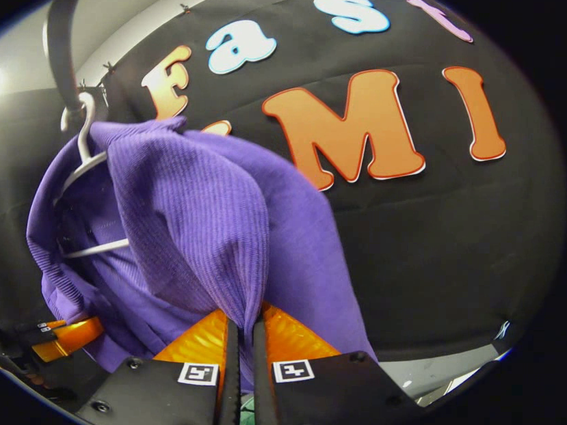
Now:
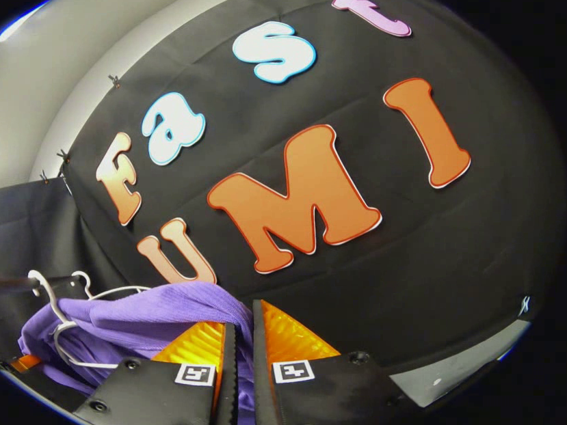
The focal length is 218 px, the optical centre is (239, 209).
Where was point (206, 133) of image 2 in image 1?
[274, 54]
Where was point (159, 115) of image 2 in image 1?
[227, 35]
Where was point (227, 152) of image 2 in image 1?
[291, 72]
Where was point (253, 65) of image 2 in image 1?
[331, 16]
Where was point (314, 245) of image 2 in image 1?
[358, 174]
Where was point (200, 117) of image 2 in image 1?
[271, 40]
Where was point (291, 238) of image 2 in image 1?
[337, 160]
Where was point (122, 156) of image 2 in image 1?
[177, 65]
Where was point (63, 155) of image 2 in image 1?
[109, 66]
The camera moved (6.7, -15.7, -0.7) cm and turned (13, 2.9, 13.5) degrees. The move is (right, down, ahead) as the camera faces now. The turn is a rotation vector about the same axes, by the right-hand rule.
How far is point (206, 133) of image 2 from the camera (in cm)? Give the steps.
Match in image 1: (274, 54)
Lens distortion: too large to triangulate
Estimated depth ≈ 59.6 cm
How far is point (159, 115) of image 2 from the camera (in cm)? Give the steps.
Match in image 1: (227, 35)
Lens distortion: too large to triangulate
Estimated depth ≈ 65.3 cm
